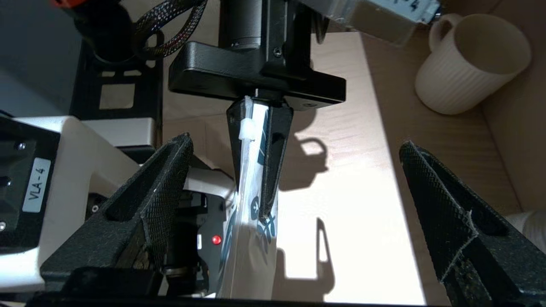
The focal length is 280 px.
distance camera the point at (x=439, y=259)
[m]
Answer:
Looks like 0.089 m.
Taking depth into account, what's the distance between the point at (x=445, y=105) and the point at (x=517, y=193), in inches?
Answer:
Looks like 5.6 in.
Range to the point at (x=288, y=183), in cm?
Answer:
Estimated at 35.8 cm.
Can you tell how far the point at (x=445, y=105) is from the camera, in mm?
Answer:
Around 377 mm.
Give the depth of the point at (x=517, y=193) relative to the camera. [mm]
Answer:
Roughly 351 mm.
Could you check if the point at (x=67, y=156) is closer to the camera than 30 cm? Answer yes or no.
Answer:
yes
